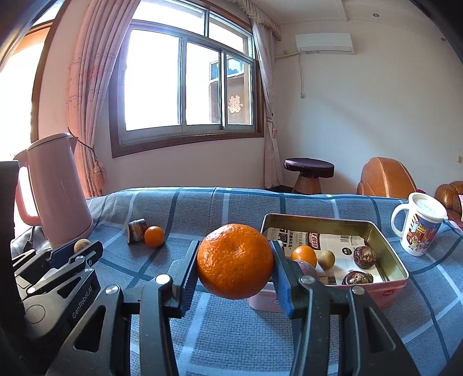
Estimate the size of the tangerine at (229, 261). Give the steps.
Physical size ≈ 4.2 cm
Edge pixels: (196, 261), (273, 261)
Apparent size = 273 - 196 = 77 px
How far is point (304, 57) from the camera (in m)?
1.733
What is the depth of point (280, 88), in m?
2.123
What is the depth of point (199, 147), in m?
1.458
